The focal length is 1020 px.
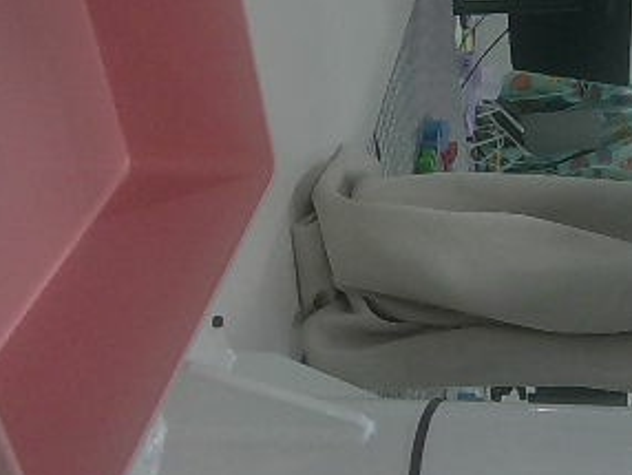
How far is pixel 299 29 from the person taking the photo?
107.0 centimetres

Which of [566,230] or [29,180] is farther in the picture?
[566,230]

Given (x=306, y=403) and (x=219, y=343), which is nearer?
(x=306, y=403)

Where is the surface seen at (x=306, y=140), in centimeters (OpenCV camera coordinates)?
(-1.1, -10.5, 109.6)

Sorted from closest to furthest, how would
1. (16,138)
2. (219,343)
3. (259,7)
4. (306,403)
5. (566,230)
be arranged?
(16,138) → (306,403) → (219,343) → (259,7) → (566,230)

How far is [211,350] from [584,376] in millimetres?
413

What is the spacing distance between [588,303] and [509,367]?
0.106 m

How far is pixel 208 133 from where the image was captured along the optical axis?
670mm

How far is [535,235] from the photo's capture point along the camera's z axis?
3.340 ft

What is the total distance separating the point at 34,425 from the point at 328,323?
0.564 meters

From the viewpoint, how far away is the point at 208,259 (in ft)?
1.973

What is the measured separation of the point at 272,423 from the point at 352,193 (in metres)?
0.467

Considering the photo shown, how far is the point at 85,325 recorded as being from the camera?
1.879 feet

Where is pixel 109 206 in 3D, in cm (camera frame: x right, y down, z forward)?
(-13.1, -2.0, 66.5)

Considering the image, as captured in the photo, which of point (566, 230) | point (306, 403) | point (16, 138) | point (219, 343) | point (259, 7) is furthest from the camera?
point (566, 230)

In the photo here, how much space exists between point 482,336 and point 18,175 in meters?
0.589

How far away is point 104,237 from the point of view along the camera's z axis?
63.8 centimetres

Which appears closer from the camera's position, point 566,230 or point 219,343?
point 219,343

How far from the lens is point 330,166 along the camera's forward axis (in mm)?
1134

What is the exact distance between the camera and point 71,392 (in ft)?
1.744

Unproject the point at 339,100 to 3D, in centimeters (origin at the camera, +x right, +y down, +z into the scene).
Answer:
(2.7, -16.5, 122.5)

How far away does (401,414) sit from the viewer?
2.328ft

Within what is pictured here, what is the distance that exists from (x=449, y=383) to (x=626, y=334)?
0.613 feet
